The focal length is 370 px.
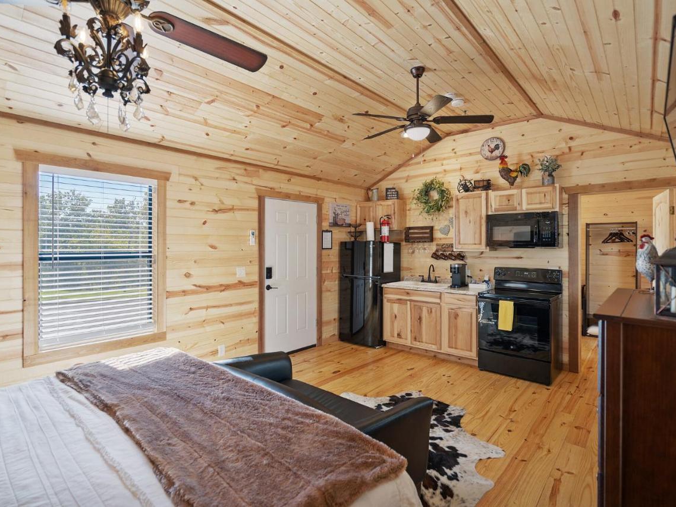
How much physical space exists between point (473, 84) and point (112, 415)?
356 cm

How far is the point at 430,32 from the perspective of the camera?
2495 millimetres

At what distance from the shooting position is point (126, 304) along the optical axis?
3.49 metres

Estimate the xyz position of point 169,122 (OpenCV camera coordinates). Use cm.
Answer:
(-152, -119, 335)

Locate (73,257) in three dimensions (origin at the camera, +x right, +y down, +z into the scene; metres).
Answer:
(-2.24, 0.03, 3.16)

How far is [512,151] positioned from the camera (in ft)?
14.6

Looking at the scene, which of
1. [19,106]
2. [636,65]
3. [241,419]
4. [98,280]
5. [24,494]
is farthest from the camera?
[98,280]

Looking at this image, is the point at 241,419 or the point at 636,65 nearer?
the point at 241,419

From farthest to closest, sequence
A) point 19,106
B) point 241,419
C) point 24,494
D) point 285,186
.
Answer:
1. point 285,186
2. point 19,106
3. point 241,419
4. point 24,494

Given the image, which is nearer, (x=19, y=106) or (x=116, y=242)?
(x=19, y=106)

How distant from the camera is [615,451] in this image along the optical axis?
127cm

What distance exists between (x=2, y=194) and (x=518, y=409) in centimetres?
450

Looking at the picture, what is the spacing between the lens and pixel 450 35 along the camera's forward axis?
251 cm

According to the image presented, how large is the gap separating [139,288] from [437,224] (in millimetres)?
3733

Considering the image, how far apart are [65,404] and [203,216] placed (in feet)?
8.41

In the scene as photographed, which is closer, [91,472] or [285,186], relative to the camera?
[91,472]

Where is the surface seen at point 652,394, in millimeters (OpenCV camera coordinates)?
(1056, 475, 1205)

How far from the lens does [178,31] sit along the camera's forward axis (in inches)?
63.9

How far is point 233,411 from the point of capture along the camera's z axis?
5.09 feet

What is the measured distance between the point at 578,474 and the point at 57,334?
401 centimetres

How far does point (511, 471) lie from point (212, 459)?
2007 millimetres

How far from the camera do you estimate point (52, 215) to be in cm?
305

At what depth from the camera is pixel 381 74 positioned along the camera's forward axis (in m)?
3.18
